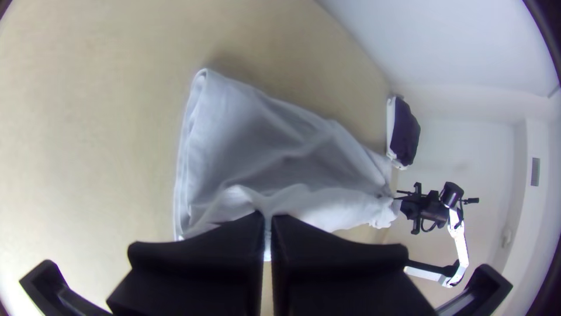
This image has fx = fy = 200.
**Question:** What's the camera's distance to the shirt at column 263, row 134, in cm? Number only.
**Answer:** 21.0

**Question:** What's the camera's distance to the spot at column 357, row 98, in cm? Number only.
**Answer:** 39.7

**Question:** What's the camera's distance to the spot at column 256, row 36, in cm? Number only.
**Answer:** 20.0

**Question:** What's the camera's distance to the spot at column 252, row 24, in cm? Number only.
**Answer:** 19.4

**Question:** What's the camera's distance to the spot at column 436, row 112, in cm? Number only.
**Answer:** 118.6

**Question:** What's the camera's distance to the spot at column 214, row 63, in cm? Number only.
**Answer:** 17.0

